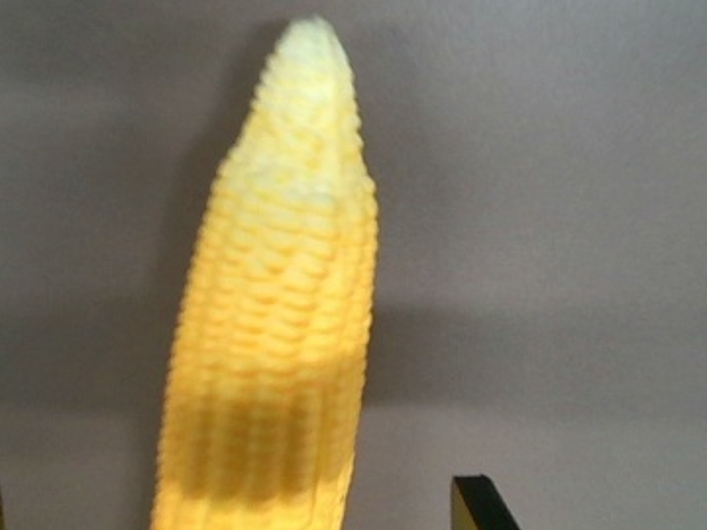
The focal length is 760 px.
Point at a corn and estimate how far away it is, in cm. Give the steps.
Location: (268, 356)
Endpoints: (173, 342), (364, 366)
Size in pixels = sqrt((364 - 173)**2 + (366 - 342)**2) = 193 px
Physical size ~ 4.0 cm
Distance = focal length * physical size / size in pixels = 760 * 4.0 / 193 = 15.8 cm
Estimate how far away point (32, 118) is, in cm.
17.9
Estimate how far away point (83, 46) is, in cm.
17.3
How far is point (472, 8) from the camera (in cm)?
16.9
